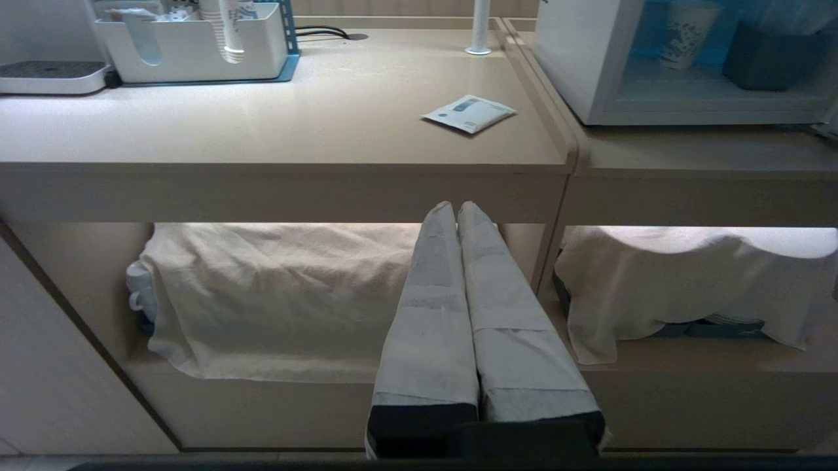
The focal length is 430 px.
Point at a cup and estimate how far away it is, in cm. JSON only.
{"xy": [688, 44], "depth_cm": 65.7}
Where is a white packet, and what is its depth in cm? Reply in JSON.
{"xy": [473, 113], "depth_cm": 65.9}
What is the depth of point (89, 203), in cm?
59.9
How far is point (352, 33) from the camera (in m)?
1.040
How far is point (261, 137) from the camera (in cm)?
61.1
